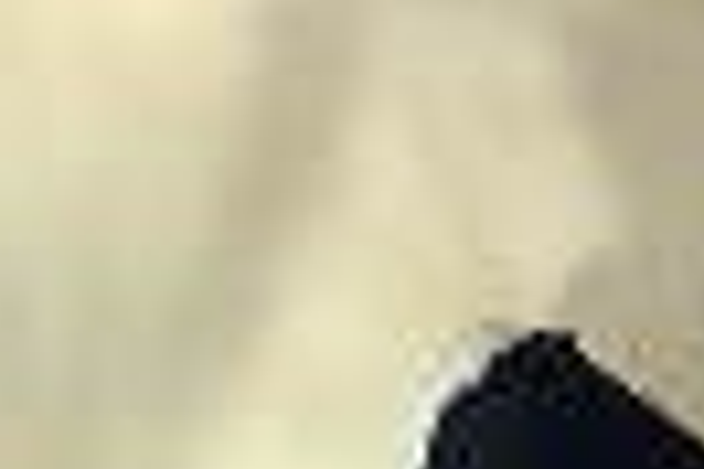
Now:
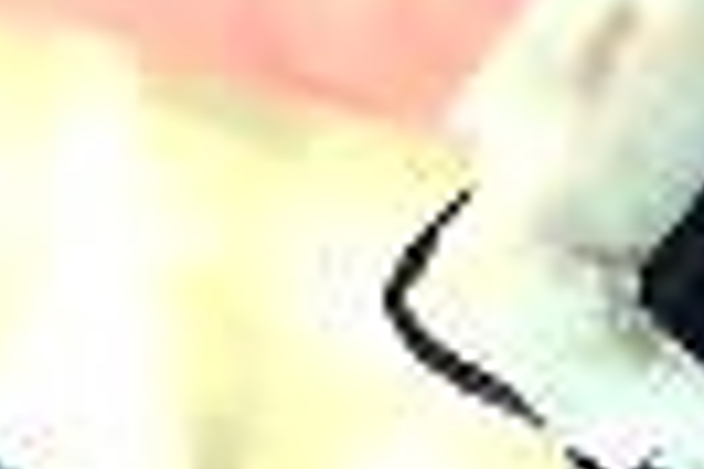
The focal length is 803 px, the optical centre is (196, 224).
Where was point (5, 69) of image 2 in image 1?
out of view
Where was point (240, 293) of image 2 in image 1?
out of view
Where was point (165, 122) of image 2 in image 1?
out of view
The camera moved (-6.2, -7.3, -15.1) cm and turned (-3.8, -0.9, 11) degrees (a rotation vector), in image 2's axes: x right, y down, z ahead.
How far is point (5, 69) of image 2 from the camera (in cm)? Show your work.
Same point in image 1: out of view, so can't triangulate
Depth by eye ~ 27.5 cm
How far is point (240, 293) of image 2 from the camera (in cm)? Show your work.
Same point in image 1: out of view, so can't triangulate
Depth by eye ~ 27.7 cm
